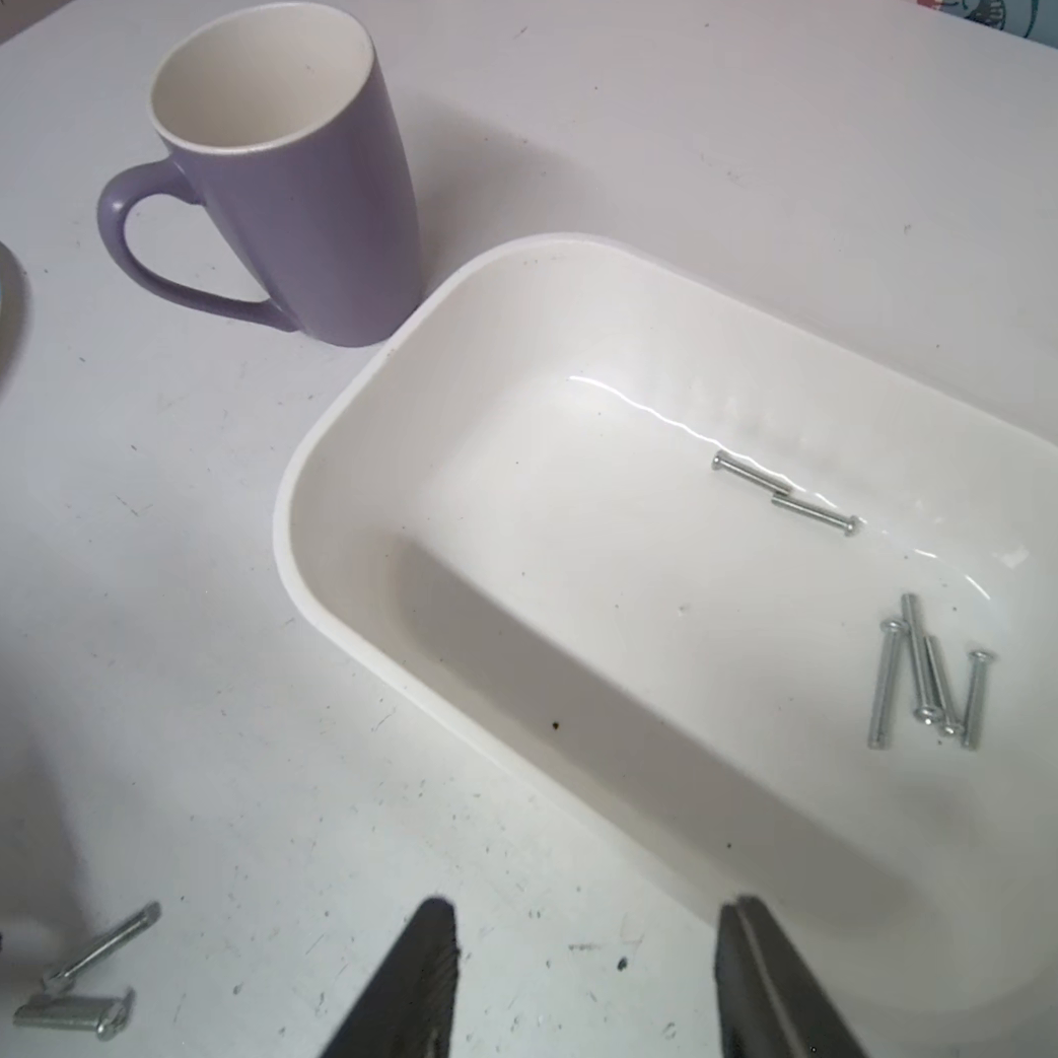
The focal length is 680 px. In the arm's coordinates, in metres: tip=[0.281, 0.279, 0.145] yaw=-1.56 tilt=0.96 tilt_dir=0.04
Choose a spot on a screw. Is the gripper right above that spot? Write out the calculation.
Screw: pixel (82, 1013)
Spot straight below the gripper: (598, 934)
Offset right in the picture ≈ -0.158 m
Offset up in the picture ≈ -0.022 m
Picture right, in the arm's axes = (cos(yaw), sin(yaw)) = (cos(-1.56), sin(-1.56)) = (0.011, -1.000)
Picture up, in the arm's axes = (-sin(yaw), cos(yaw)) = (1.000, 0.011)
Move = offset right × picture right + offset up × picture up = -0.158 × (0.011, -1.000) + (-0.022) × (1.000, 0.011) = (-0.024, 0.158) m
Target = tip + move = (0.281, 0.279) + (-0.024, 0.158) = (0.257, 0.437) m
Distance to move = √((-0.024)² + 0.158²) = 0.160 m
Lined up (within 0.02 m)? 0.160 ≥ 0.02, so no
